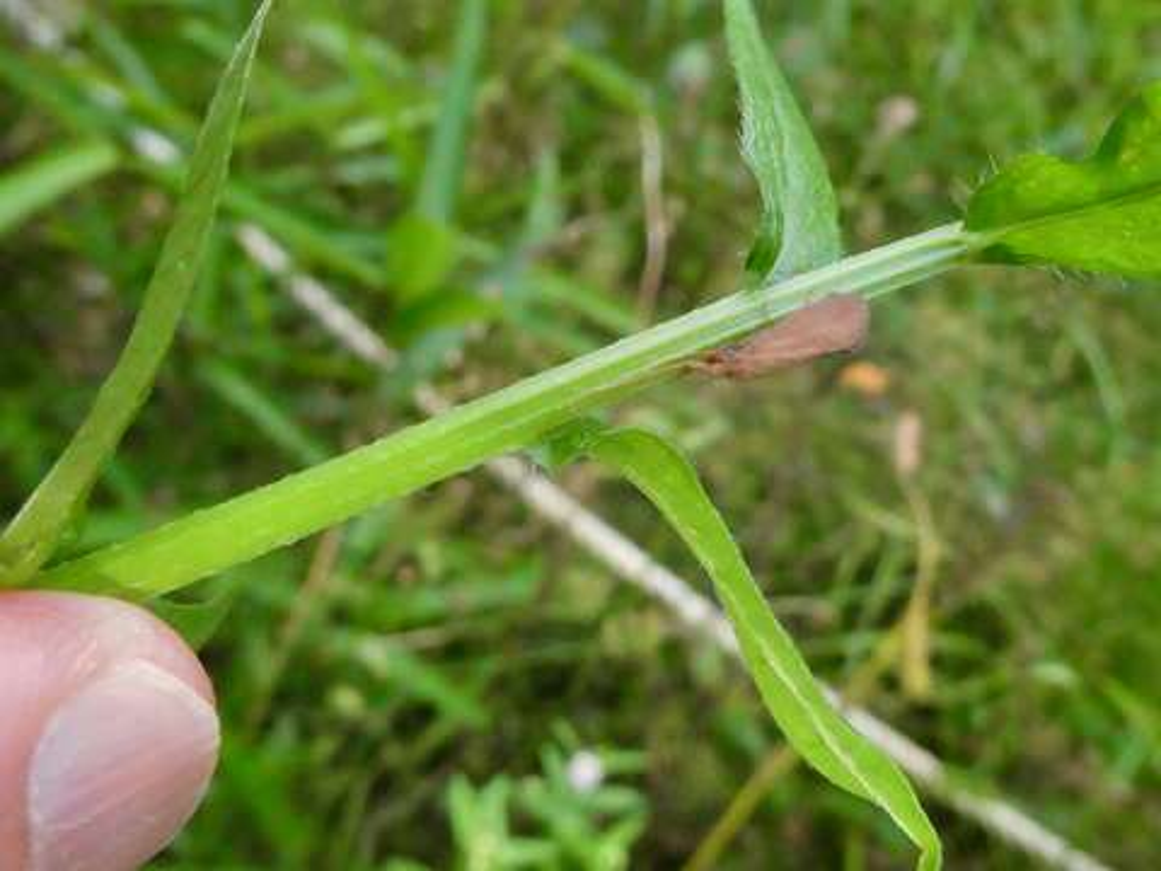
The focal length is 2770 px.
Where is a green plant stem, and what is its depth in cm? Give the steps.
Pixel: (480, 429)
Opposite edges: (37, 581), (966, 233)
Span in pixels = √((966 − 37)² + (581 − 233)²) = 992 px
Physical span ≈ 6.2 cm
Depth = focal length × physical span ÷ span in pixels = 2770 × 6.2 ÷ 992 = 17.3 cm
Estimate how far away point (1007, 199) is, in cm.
17.6
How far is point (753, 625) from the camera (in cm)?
16.8
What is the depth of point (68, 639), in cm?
18.2
